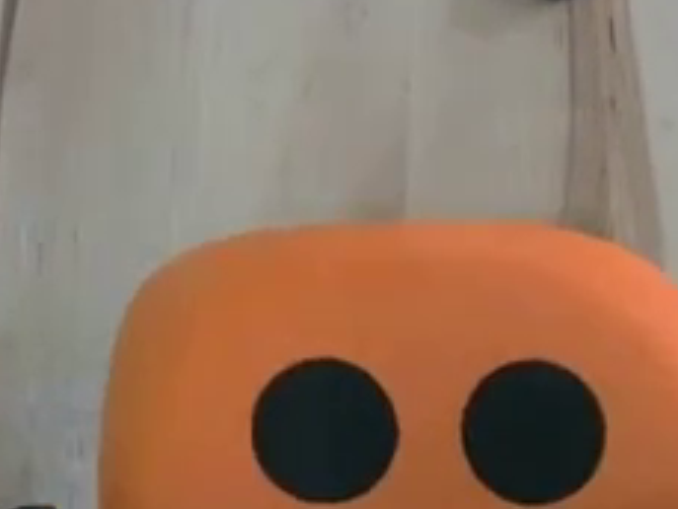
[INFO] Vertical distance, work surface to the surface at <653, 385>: 0.080 m
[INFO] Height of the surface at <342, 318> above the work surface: 0.080 m
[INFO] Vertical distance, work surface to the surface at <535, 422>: 0.080 m
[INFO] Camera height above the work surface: 0.194 m
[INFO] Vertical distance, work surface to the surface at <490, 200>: 0.000 m
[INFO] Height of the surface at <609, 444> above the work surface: 0.080 m
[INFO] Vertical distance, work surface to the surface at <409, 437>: 0.080 m
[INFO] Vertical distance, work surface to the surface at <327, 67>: 0.000 m
